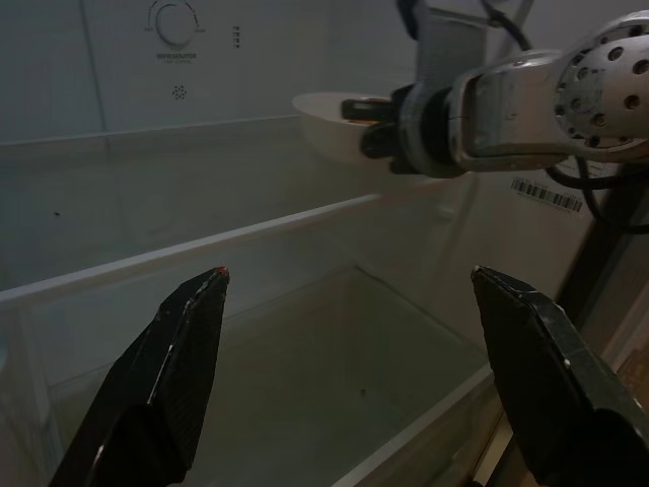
Could you tell me how far apart the spot at pixel (174,442) and the spot at pixel (633,260) really are?

44.1 centimeters

Is the spot at pixel (633,260) further away from the camera than the spot at pixel (554,130)? Write 1 for yes and 0 for no.

1

What's the distance to the spot at pixel (316,48) from the camera position?

53.9 centimeters

what's the real distance the spot at pixel (168,300) to the spot at pixel (316,48)

53.2 centimeters

Depth-wise, which is further back, the spot at pixel (441,149) or the spot at pixel (158,358)?

The spot at pixel (441,149)

The spot at pixel (168,300) — depth?

8.4 centimeters

